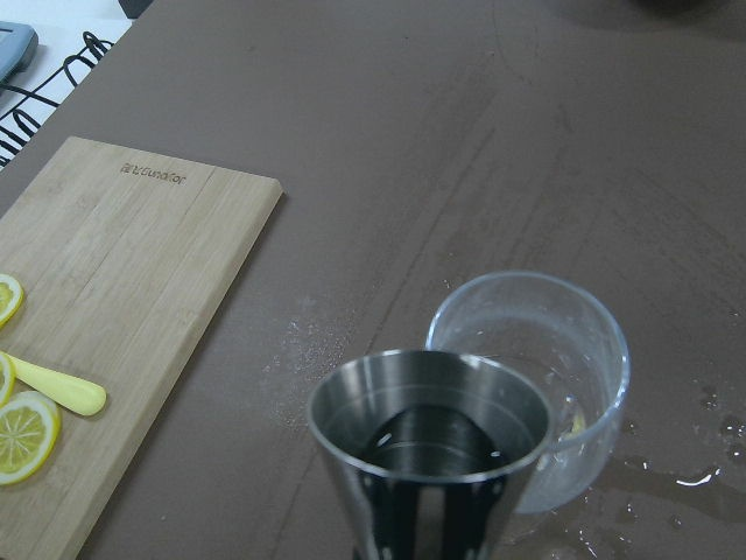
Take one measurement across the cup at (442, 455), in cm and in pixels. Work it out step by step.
Real size ~ 6.1 cm
Edge pixels: (322, 455), (539, 455)
Size in pixels = 539 - 322 = 217 px
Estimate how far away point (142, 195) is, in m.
0.481
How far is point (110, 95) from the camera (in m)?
0.589
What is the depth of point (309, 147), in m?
0.507
